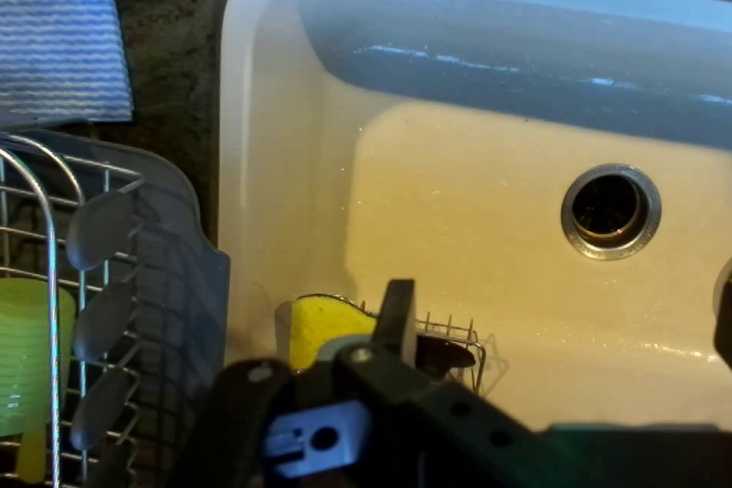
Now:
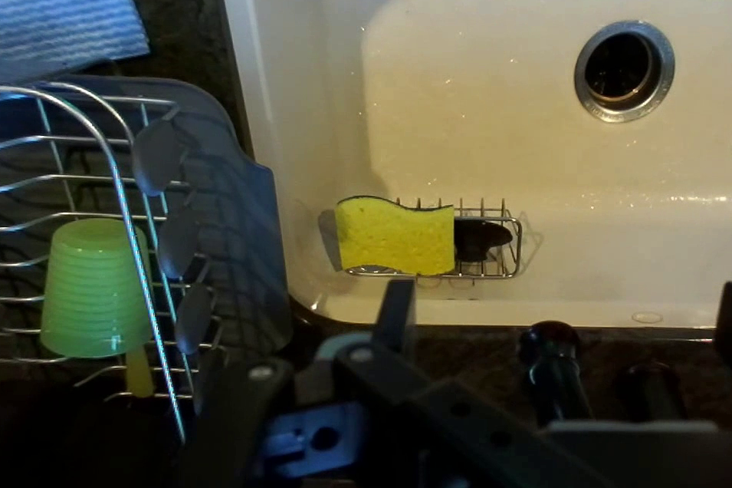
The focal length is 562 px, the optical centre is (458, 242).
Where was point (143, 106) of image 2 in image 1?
[107, 172]
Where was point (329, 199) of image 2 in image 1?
[291, 291]
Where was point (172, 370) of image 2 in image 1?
[66, 456]
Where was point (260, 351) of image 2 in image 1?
[176, 448]
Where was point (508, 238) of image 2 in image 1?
[471, 362]
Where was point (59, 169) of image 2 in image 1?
[3, 220]
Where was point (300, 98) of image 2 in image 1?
[281, 186]
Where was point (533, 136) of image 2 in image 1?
[513, 259]
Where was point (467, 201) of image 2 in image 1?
[434, 316]
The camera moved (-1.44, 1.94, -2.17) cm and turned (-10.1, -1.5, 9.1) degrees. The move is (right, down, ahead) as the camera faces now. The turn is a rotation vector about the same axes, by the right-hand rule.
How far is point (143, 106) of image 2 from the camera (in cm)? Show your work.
Same point in image 1: (107, 172)
Lens distortion: small
Corrected for the turn = (107, 172) rotated by (10.1, 1.5, -9.1) degrees = (103, 128)
Shift in x = 103 - 143 = -40 px
Pixels from centre = 103 - 458 = -355 px
Depth = (focal length * move right - pixels from centre * move ahead) / shift = (562 * (-1.44) - (-355) * (-2.17)) / (-40) = (-809.28 - 770.35) / (-40) = -1579.63 / (-40) = 39.5 cm
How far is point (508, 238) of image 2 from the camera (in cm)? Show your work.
Same point in image 1: (471, 362)
Lens distortion: small
Corrected for the turn = (471, 362) rotated by (10.1, 1.5, -9.1) degrees = (496, 257)
Shift in y = 257 - 238 = 19 px
Pixels from centre = 257 - 242 = 15 px
Depth = (focal length * move down - pixels from centre * move ahead) / shift = (562 * 1.94 - 15 * (-2.17)) / 19 = (1090.28 - (-32.55)) / 19 = 1122.83 / 19 = 59.1 cm
